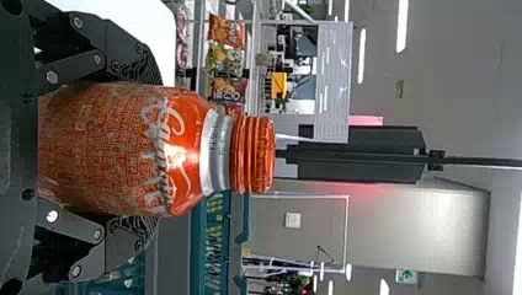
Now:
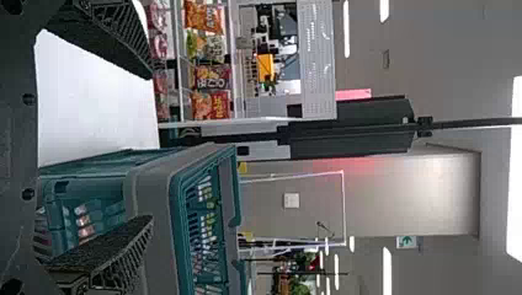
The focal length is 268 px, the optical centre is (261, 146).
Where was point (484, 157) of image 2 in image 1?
[494, 198]
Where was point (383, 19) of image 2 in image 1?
[399, 49]
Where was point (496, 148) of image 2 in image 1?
[508, 189]
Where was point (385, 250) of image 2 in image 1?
[383, 282]
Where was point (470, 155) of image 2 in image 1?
[480, 194]
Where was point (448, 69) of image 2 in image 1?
[462, 105]
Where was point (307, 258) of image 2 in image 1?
[301, 282]
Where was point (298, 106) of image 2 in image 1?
[310, 126]
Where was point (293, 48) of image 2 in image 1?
[307, 69]
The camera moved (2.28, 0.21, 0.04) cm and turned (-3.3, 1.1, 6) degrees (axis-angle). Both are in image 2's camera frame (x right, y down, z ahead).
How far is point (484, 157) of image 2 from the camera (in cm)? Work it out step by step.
In image 1: (494, 198)
Lens distortion: small
With the camera's turn undone = (494, 198) rotated by (3.3, -1.1, -6) degrees = (487, 158)
Disparity in x = 487 - 484 = 3 px, too small to triangulate
Depth ≈ 209.8 cm
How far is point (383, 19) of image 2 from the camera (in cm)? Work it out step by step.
In image 1: (399, 49)
Lens distortion: small
With the camera's turn undone = (399, 49) rotated by (3.3, -1.1, -6) degrees = (384, 18)
Disparity in x = 384 - 383 = 1 px, too small to triangulate
Depth ≈ 407.1 cm
